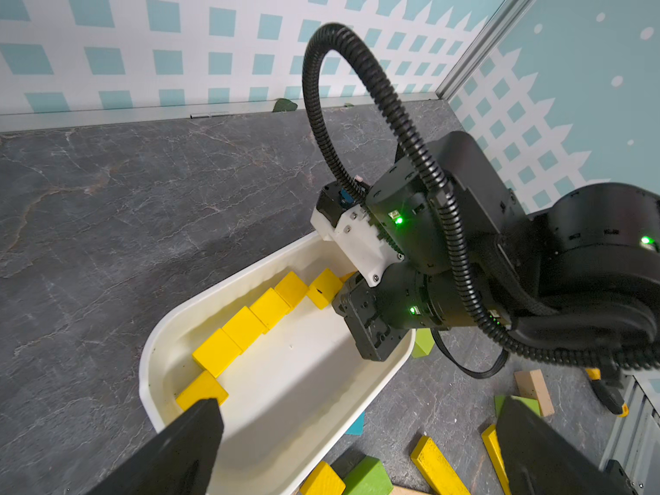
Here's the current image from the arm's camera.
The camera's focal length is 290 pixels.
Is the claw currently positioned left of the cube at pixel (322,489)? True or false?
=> False.
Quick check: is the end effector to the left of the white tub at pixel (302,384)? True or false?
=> False.
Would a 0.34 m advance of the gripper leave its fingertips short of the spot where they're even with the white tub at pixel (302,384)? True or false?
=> False.
